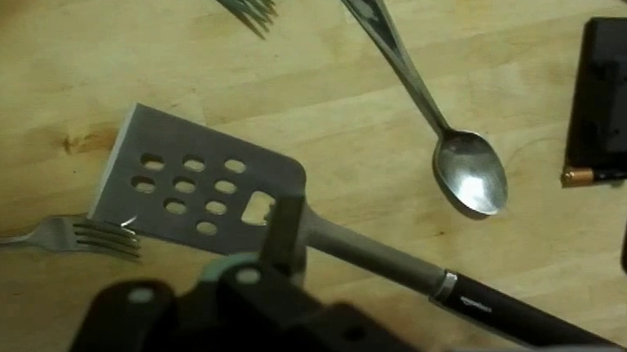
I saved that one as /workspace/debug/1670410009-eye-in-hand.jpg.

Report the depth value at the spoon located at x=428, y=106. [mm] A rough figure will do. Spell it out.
Three hundred ninety-five millimetres.

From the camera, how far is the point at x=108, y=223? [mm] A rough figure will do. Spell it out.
Four hundred eighteen millimetres.

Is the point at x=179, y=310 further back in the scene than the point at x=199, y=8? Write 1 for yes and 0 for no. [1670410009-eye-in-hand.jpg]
0

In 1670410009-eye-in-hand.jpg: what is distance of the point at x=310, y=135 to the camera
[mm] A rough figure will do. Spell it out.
Four hundred nine millimetres.

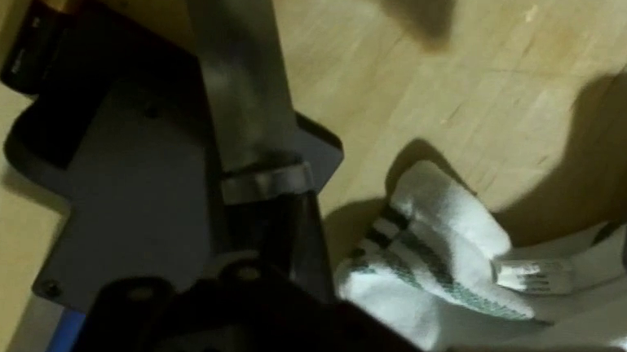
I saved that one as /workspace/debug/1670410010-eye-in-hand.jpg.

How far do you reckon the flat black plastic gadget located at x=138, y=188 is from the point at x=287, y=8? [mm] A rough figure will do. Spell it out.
Seventy-eight millimetres.

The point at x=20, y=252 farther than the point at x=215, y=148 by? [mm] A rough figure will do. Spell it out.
Sixty millimetres.

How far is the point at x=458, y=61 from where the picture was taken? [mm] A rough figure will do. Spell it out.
Two hundred fifteen millimetres.

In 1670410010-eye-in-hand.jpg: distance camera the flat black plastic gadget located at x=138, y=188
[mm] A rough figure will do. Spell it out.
One hundred ninety-one millimetres.

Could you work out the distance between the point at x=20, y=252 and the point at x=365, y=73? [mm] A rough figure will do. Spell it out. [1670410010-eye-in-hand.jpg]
One hundred fifty-five millimetres.

